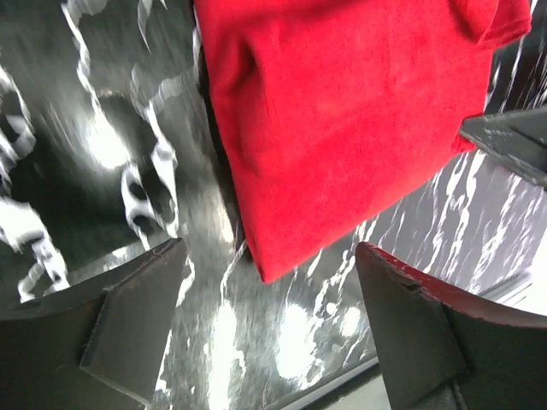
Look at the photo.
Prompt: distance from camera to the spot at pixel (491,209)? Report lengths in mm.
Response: 415 mm, roughly.

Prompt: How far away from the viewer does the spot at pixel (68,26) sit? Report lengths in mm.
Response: The depth is 114 mm.

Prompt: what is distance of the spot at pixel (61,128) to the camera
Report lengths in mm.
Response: I'd estimate 122 mm.

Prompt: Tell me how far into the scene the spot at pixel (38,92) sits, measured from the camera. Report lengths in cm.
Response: Approximately 11.5 cm.

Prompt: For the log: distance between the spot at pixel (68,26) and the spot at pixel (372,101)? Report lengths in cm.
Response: Roughly 15.4 cm.

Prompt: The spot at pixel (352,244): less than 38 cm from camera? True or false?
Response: True.

